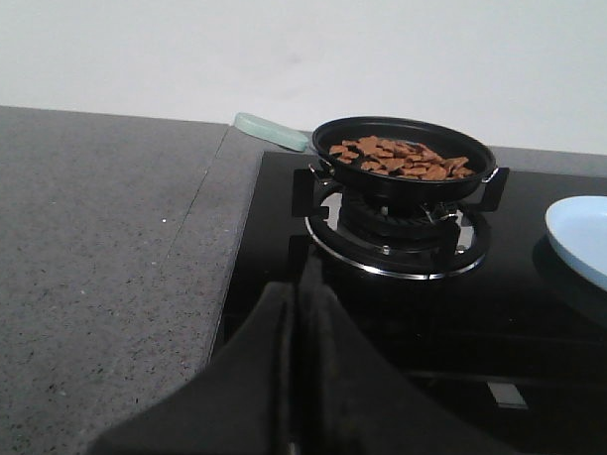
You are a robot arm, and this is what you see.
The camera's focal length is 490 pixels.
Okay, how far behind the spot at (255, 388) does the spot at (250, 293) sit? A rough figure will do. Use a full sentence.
Depth-wise, the spot at (250, 293) exceeds the spot at (255, 388) by 31 centimeters.

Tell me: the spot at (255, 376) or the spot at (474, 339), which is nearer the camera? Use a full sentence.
Checking the spot at (255, 376) against the spot at (474, 339), the one with less depth is the spot at (255, 376).

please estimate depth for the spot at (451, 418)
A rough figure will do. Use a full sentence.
The distance from the camera to the spot at (451, 418) is 7 centimeters.

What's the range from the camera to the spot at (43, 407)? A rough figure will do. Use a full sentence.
In this image, the depth of the spot at (43, 407) is roughly 29 centimeters.

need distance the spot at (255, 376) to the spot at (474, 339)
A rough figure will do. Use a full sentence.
Going straight from the spot at (255, 376) to the spot at (474, 339) covers 31 centimeters.

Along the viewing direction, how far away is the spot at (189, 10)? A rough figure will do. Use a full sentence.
The estimated depth of the spot at (189, 10) from the camera is 63 centimeters.

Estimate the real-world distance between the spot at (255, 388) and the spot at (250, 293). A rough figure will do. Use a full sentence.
The distance of the spot at (255, 388) from the spot at (250, 293) is about 31 centimeters.

